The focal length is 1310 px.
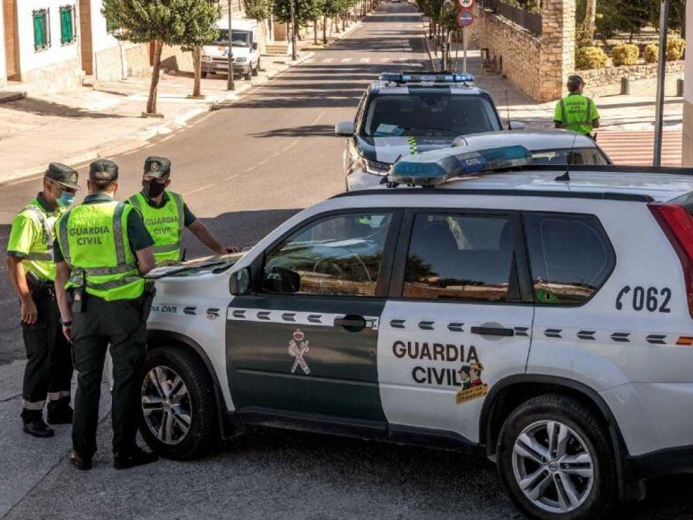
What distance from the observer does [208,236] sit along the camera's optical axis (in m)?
9.66

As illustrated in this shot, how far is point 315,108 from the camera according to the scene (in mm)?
42092

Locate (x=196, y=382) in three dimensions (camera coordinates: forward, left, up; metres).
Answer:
(7.91, 0.90, -0.74)

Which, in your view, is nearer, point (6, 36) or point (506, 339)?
point (506, 339)

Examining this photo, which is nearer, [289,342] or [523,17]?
[289,342]

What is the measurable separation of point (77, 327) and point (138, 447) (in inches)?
33.6

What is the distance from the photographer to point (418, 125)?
1657 cm

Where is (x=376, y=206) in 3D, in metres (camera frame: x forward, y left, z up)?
(7.33, -0.17, 0.30)

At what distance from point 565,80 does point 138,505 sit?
35901 mm

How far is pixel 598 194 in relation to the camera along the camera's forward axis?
6576mm

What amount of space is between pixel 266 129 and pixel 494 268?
2912cm

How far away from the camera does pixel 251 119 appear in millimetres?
39023

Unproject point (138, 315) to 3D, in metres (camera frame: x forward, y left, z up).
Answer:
(7.85, 1.25, -0.33)

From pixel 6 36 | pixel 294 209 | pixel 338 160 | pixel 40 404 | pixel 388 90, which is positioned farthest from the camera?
pixel 6 36

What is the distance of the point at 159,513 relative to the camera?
23.6 feet

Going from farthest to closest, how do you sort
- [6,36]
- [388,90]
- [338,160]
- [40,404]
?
[6,36]
[338,160]
[388,90]
[40,404]

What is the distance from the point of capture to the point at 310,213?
7.56 metres

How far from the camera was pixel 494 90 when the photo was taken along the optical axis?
48469mm

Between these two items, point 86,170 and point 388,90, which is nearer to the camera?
point 388,90

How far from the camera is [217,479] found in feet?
25.5

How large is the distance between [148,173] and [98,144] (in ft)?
75.6

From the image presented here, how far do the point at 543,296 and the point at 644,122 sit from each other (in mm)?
28582

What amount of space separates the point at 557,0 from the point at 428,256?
36007 mm
